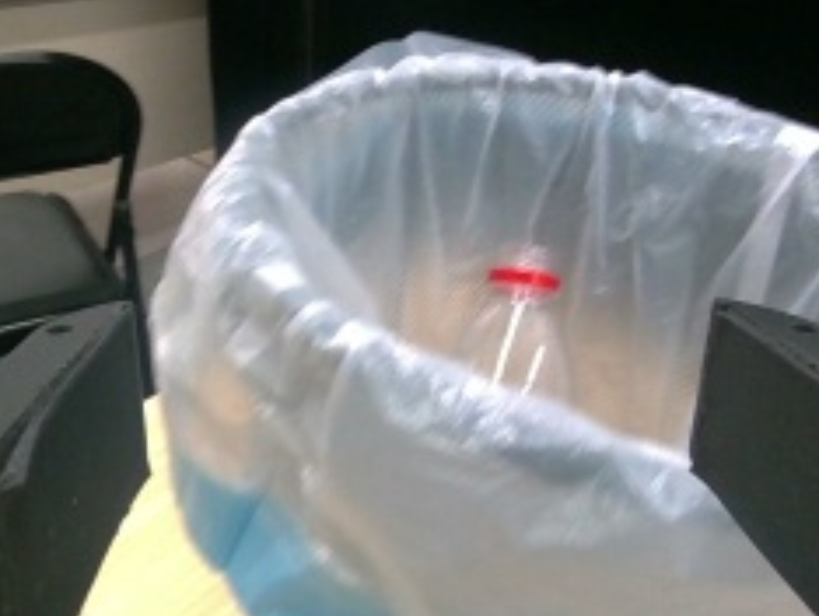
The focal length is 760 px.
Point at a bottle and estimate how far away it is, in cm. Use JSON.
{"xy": [512, 341], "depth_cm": 32.6}
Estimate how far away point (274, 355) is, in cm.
16.2
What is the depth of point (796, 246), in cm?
28.1
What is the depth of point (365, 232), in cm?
31.1
